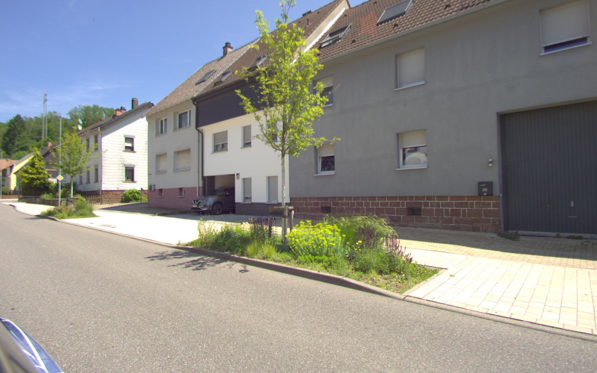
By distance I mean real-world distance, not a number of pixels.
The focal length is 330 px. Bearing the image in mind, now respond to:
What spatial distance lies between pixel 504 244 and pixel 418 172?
3.65 meters

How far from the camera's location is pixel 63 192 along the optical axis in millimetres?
32186

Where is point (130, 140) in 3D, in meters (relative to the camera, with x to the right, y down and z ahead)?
(-17.51, -4.64, 33.30)

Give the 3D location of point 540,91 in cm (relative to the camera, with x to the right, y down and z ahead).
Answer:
(669, -255, 918)

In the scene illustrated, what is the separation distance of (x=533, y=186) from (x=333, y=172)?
687cm

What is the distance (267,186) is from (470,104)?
31.1ft

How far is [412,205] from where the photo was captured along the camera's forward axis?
1149cm

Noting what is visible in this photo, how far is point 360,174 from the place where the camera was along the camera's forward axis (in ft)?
41.7

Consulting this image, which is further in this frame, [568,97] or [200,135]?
[200,135]

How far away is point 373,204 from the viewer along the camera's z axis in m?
12.5

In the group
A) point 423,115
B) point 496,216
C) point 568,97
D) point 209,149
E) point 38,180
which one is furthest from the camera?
point 38,180

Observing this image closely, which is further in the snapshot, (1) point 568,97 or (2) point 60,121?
(2) point 60,121

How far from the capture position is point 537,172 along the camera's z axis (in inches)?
380

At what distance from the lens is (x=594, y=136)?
8870 millimetres

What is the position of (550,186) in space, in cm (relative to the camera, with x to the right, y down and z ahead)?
(714, -2, 945)

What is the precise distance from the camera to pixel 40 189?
4269cm

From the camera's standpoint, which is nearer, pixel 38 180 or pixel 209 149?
pixel 209 149

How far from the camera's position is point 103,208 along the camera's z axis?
2562 cm

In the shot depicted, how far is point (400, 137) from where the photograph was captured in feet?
39.3

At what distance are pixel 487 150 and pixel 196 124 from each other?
53.7ft

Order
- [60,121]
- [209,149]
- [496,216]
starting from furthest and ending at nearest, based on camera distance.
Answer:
1. [60,121]
2. [209,149]
3. [496,216]

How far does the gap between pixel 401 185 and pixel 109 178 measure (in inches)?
1172

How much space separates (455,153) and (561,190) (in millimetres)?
2839
